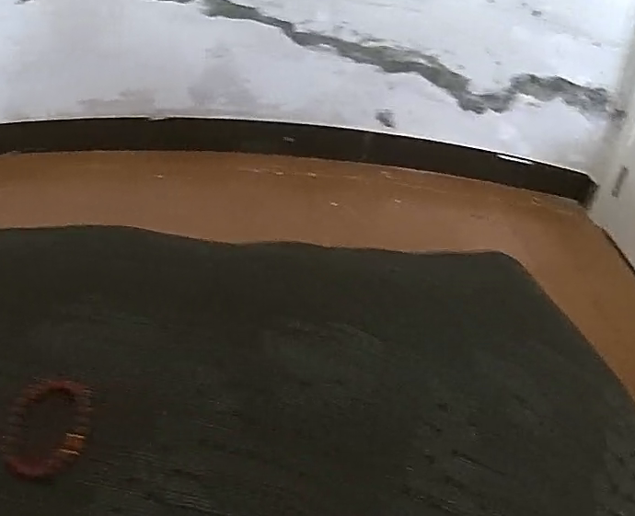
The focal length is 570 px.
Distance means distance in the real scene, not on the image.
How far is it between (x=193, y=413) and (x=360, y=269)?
8.31 inches

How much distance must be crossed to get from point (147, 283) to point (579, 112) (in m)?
1.649

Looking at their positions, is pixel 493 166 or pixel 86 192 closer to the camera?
pixel 86 192

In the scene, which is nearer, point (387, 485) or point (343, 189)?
point (387, 485)

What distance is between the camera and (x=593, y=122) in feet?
5.477

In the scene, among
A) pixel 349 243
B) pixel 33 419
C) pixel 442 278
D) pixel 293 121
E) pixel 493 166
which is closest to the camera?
pixel 33 419

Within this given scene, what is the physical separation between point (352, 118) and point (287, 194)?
33.3 centimetres

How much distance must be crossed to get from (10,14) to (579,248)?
5.609 feet

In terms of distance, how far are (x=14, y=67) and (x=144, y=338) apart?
1368 millimetres

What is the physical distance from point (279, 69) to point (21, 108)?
73.8cm

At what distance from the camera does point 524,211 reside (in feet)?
5.470

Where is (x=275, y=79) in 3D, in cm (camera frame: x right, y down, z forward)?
(-9.7, -50.2, 152.7)

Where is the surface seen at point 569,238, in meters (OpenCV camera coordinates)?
(0.764, -0.093, 1.599)

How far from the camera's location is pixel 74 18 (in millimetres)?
1335

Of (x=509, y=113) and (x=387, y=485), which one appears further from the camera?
(x=509, y=113)

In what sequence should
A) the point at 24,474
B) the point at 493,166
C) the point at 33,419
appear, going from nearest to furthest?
the point at 24,474, the point at 33,419, the point at 493,166

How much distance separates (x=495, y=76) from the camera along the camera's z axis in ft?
5.172

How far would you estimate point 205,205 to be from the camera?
4.529 feet

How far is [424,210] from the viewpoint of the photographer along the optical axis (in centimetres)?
153.1

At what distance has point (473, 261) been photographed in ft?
1.753

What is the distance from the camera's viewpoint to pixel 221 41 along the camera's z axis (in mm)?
1445

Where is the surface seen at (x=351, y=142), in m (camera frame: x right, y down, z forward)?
(0.106, -0.342, 1.646)

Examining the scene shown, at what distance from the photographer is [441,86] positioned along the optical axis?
1586mm
